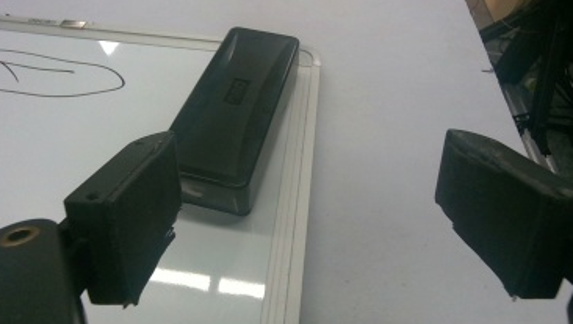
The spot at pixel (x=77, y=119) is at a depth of 217 millimetres.
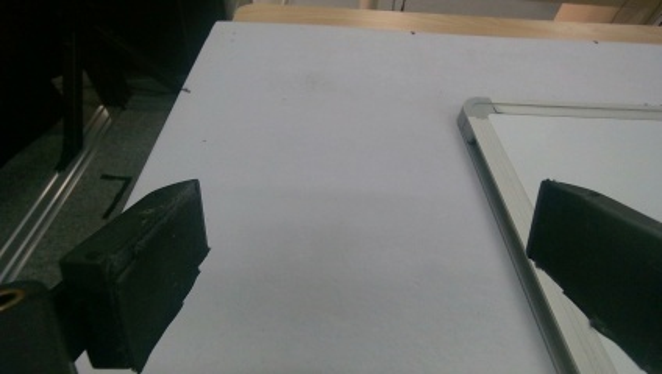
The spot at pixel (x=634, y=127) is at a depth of 253 millimetres.
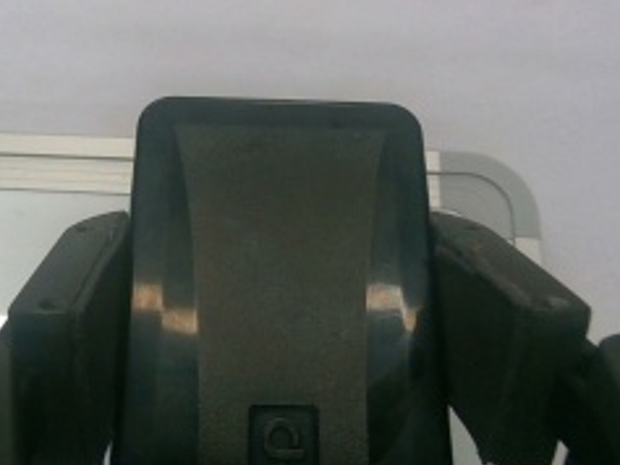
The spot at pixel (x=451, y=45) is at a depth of 197 millimetres.
